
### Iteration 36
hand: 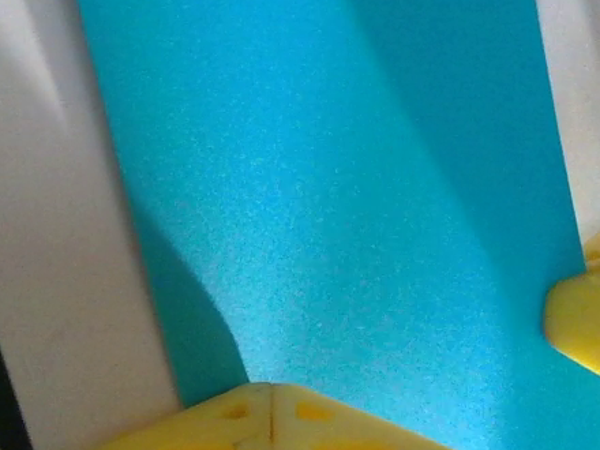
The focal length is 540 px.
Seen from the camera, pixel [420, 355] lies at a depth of 4.7 in.
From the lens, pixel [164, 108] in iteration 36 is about 3.1 in away.

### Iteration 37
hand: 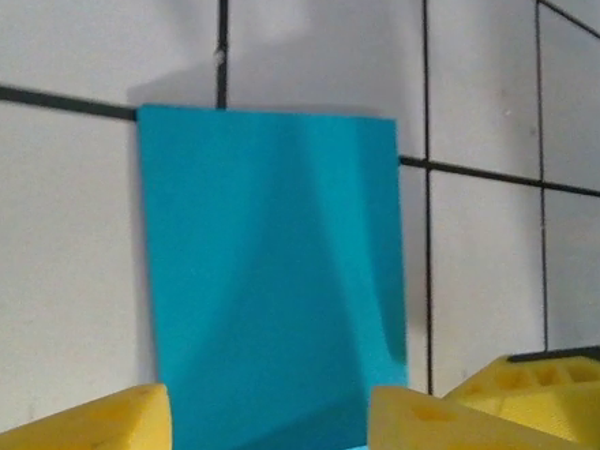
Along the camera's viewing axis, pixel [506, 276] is 10.3 in out.
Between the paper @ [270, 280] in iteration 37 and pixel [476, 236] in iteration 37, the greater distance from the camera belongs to pixel [476, 236] in iteration 37.
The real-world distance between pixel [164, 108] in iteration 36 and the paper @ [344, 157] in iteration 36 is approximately 1.4 in.
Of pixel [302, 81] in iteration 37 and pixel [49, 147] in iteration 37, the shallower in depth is pixel [49, 147] in iteration 37.
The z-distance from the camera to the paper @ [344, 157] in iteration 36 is 4.0 in.
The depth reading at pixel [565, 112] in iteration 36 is 5.9 in.
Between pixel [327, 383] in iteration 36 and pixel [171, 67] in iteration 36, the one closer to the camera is pixel [171, 67] in iteration 36.
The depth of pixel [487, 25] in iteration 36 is 4.8 in.
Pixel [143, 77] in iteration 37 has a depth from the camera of 5.5 in.
